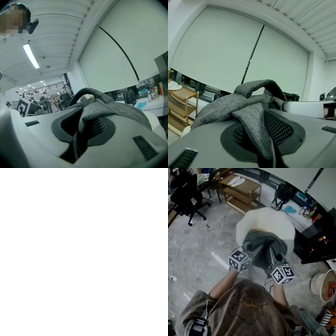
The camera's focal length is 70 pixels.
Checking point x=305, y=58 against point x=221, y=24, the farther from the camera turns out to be point x=305, y=58.
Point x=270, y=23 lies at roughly 116 cm from the camera.
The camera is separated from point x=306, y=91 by 148 cm.
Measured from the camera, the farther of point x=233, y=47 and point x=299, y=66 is point x=299, y=66.
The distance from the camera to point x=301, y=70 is 150 cm.
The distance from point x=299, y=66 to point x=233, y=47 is 174 cm.
